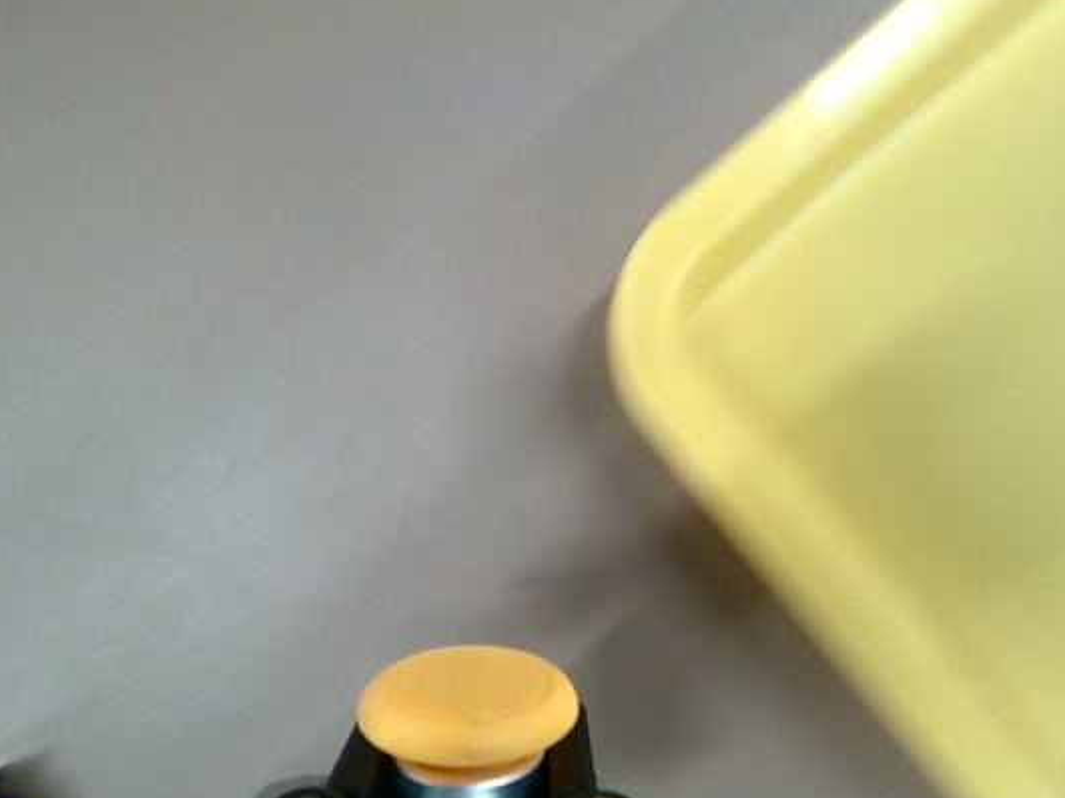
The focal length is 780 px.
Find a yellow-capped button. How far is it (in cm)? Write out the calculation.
Location: (456, 710)
Opposite edges: (358, 712), (576, 712)
Size in pixels = 576 - 358 = 218 px
Real size ≈ 3.9 cm
Depth = focal length * real size / size in pixels = 780 * 3.9 / 218 = 14.0 cm
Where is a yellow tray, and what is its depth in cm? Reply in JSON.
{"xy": [889, 329], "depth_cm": 21.7}
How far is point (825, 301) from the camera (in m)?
0.216
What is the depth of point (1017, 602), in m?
0.225
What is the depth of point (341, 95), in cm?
21.6
